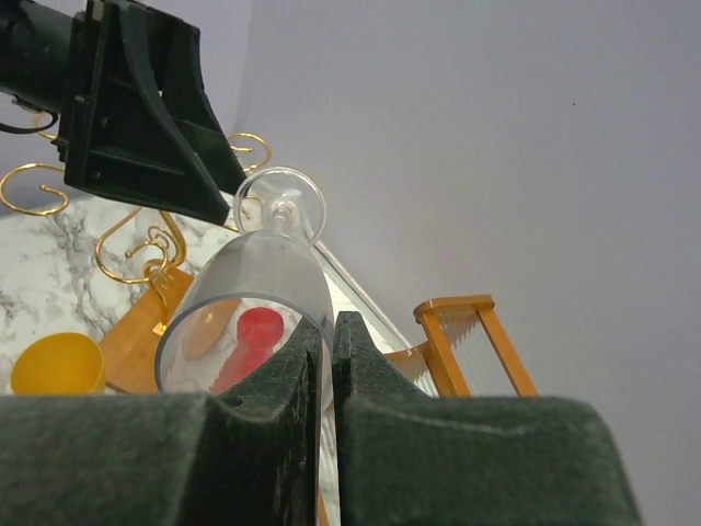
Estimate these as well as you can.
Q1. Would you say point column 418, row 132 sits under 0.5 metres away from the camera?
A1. no

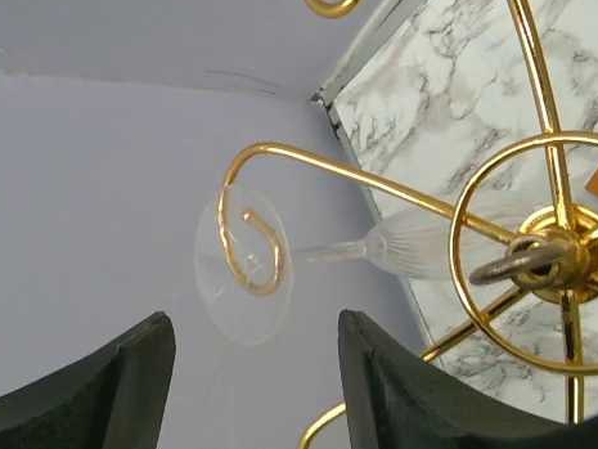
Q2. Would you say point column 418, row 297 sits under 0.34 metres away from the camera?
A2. no

